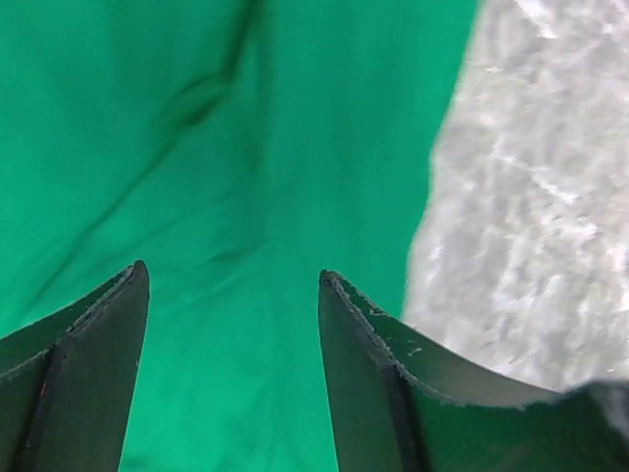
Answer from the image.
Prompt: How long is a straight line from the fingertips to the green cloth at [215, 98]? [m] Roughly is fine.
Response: approximately 0.09 meters

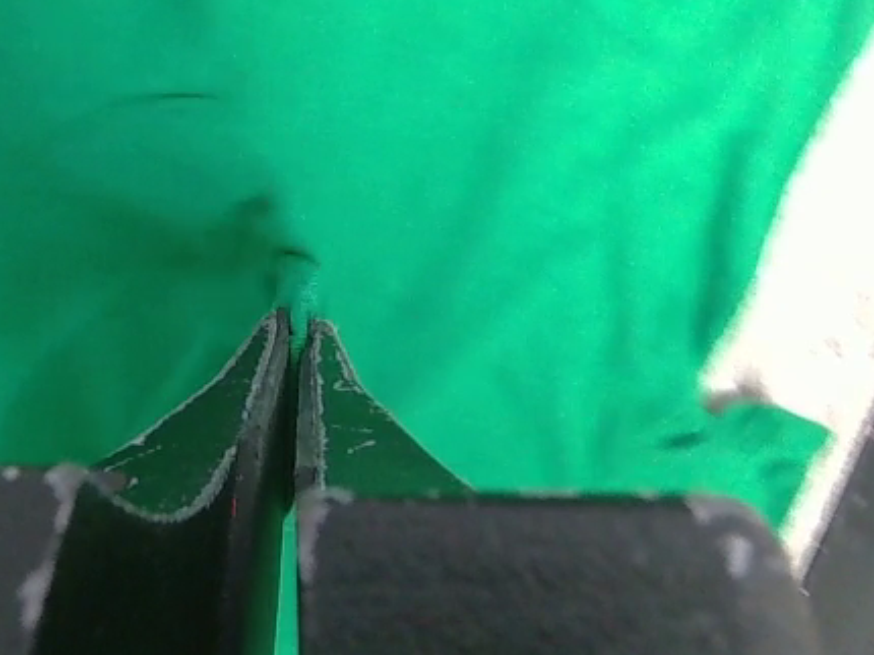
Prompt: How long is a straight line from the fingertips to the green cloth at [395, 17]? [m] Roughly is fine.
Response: approximately 0.09 meters

